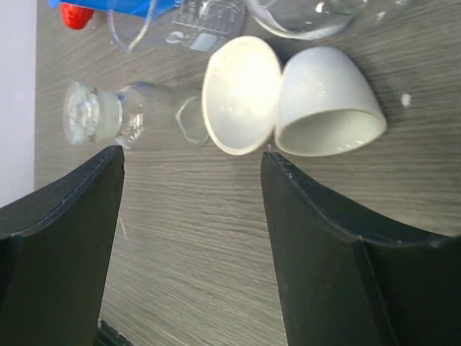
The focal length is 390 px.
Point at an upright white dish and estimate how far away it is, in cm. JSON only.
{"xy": [245, 92], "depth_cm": 21.8}
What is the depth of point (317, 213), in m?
0.087
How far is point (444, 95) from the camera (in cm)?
15.2
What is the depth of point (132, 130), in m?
0.237
